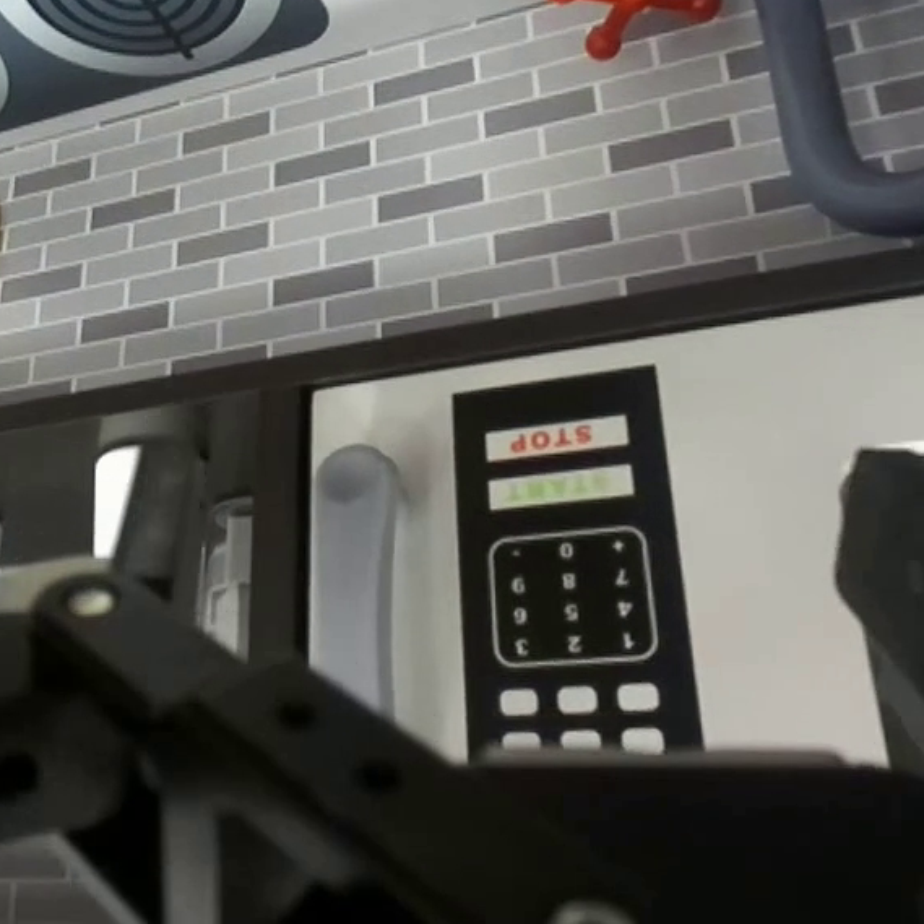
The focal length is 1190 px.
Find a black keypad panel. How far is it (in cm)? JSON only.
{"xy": [565, 549], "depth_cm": 26.4}
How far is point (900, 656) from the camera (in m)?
0.15
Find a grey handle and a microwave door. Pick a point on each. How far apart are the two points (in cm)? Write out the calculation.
Grey handle: pixel (353, 569), depth ~ 25.9 cm
Microwave door: pixel (775, 536), depth ~ 24.7 cm
Offset across the image ~ 8.8 cm
Depth offset = 25.9 - 24.7 = 1.2 cm
Straight-line distance = sqrt(offset across the image**2 + depth offset**2) = sqrt(8.8**2 + 1.2**2) = 8.9 cm
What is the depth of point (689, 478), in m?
0.26
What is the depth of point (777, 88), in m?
0.35
